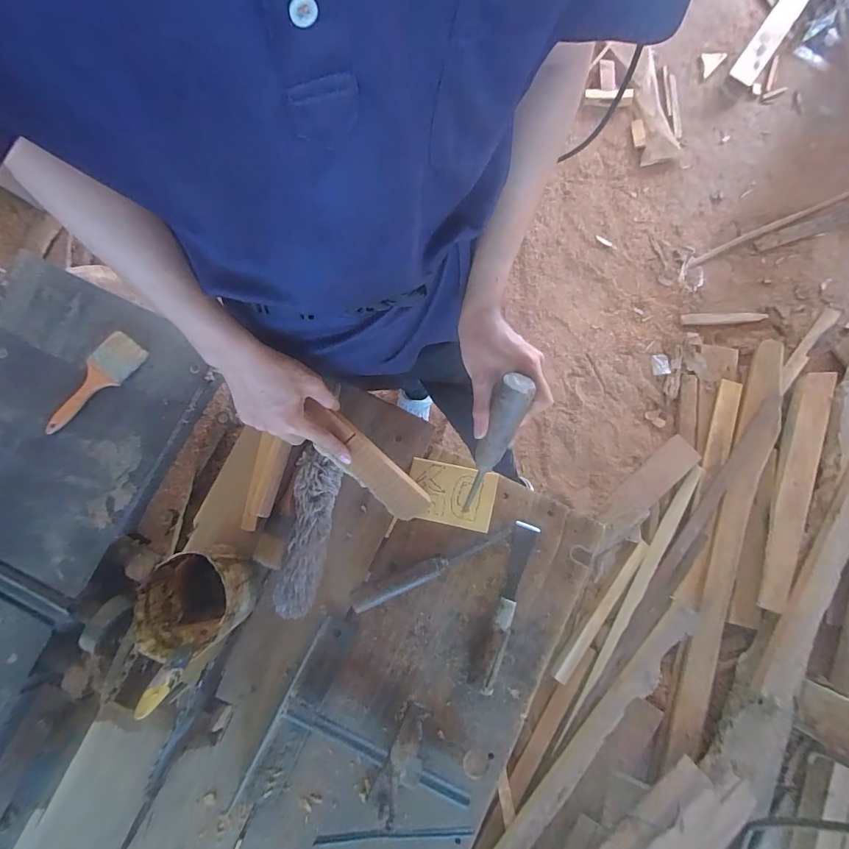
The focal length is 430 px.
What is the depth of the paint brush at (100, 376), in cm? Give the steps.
Opposite edges: (44, 432), (136, 342)
True size across the view ≈ 20.8 cm
Size in pixels = √((136 - 44)² + (432 - 342)²) = 129 px
Distance from the camera = focal length · true size / size in pixels = 430 · 20.8 / 129 = 69.3 cm
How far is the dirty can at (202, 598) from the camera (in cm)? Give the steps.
Opposite edges: (134, 604), (255, 604)
True size across the view ≈ 15.3 cm
Size in pixels = 255 - 134 = 121 px
Distance from the camera = focal length · true size / size in pixels = 430 · 15.3 / 121 = 54.4 cm
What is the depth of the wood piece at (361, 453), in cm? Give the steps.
Opposite edges: (304, 406), (422, 515)
True size across the view ≈ 20.9 cm
Size in pixels = √((422 - 304)² + (515 - 406)²) = 161 px
Distance from the camera = focal length · true size / size in pixels = 430 · 20.9 / 161 = 55.8 cm
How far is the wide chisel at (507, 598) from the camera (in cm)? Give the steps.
Opposite edges: (529, 524), (479, 692)
True size across the view ≈ 24.1 cm
Size in pixels = √((529 - 479)² + (692 - 524)²) = 175 px
Distance from the camera = focal length · true size / size in pixels = 430 · 24.1 / 175 = 59.2 cm
